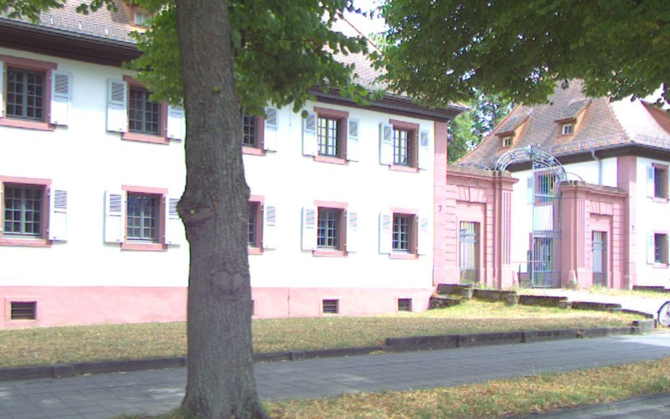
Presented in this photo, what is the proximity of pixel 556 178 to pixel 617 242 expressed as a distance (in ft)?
15.2

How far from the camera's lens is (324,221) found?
21984mm

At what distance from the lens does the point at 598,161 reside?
33209 millimetres

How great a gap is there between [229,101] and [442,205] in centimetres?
2011

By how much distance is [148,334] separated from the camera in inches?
438

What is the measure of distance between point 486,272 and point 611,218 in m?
8.68

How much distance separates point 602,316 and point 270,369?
9.68 m

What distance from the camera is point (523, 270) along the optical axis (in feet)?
117

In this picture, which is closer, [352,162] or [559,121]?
[352,162]

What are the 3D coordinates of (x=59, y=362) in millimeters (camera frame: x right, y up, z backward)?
(-3478, -1856, -7893)

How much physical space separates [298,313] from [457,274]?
9157 millimetres

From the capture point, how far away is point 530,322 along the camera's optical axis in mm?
13877

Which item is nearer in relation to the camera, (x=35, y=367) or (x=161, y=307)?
(x=35, y=367)

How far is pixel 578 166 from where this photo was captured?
34.0m

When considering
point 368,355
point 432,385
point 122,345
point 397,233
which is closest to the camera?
point 432,385

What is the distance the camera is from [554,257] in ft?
99.5

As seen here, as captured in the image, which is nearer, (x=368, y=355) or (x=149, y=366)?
(x=149, y=366)

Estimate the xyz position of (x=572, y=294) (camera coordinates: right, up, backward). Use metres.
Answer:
(8.06, -2.84, -23.71)

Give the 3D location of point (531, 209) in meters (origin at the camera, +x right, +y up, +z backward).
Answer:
(10.04, -0.04, -35.91)

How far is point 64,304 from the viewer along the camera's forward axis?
16.4 m

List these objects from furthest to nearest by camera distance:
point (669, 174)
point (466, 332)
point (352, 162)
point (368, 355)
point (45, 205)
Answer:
point (669, 174)
point (352, 162)
point (45, 205)
point (466, 332)
point (368, 355)

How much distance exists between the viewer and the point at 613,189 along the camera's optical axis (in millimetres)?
31776

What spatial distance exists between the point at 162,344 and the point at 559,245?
23681 millimetres
